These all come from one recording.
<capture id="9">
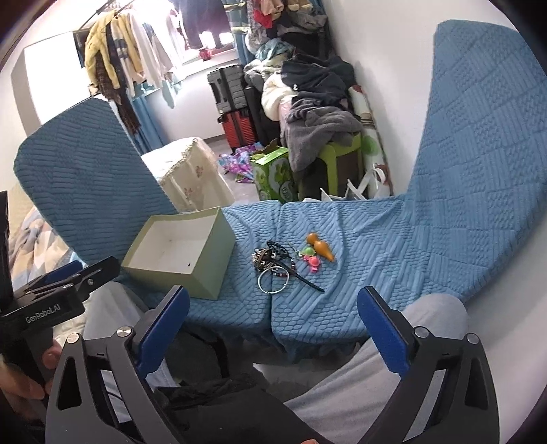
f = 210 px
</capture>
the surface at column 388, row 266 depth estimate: 38.7 cm
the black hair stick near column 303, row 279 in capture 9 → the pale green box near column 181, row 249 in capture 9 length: 34.6 cm
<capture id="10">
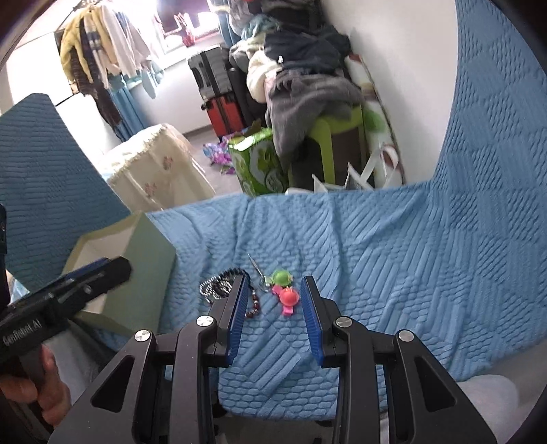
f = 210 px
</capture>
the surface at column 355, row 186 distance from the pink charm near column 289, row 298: 46.5 cm
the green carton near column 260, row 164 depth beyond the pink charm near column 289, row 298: 55.8 cm
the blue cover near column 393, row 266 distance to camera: 24.8 cm
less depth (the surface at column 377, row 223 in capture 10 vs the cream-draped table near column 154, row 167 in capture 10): the surface at column 377, row 223 in capture 10
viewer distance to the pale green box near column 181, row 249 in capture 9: 54.4 cm
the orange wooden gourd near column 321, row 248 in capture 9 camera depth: 42.8 cm
